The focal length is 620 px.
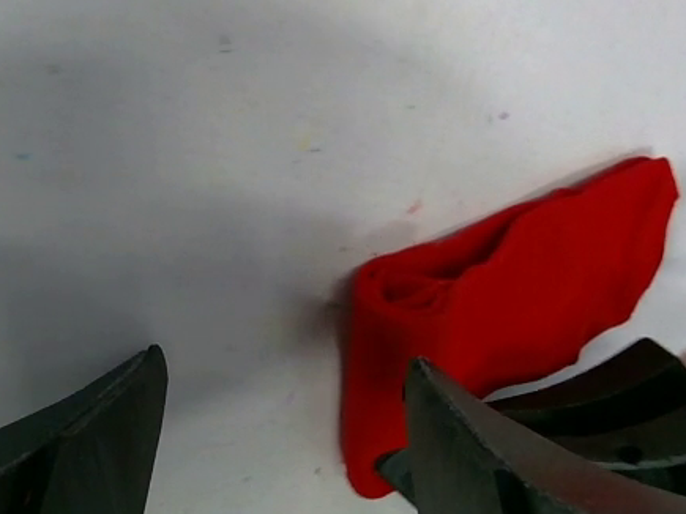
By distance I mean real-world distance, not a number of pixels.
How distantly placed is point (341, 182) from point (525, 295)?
0.319 feet

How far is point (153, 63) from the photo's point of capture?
12.4 centimetres

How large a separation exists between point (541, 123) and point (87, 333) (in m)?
0.156

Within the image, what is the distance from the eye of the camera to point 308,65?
14.6 cm

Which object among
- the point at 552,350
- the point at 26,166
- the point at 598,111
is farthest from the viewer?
the point at 552,350

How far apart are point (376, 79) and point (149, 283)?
7.6 centimetres

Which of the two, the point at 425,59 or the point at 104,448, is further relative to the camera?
the point at 425,59

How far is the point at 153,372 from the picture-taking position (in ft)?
0.438

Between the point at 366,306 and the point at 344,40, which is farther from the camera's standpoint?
the point at 366,306

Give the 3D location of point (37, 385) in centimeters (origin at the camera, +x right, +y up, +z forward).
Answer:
(-6.8, -2.9, 13.2)

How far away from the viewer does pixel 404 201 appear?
183 millimetres

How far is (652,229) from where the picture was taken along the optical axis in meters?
0.264

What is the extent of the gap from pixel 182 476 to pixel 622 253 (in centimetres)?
18.9

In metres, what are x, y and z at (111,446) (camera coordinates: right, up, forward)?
(-0.041, -0.033, 0.105)

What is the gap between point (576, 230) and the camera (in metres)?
0.232

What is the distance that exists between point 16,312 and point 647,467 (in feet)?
0.608

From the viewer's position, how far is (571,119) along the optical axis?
21.9cm

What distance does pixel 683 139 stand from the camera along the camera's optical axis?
27.7cm

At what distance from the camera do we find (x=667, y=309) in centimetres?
34.3

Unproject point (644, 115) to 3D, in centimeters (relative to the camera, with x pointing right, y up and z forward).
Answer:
(11.7, 5.4, 24.8)

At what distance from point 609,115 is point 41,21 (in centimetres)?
19.5

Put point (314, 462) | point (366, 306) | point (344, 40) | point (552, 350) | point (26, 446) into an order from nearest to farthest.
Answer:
point (26, 446) → point (344, 40) → point (366, 306) → point (314, 462) → point (552, 350)
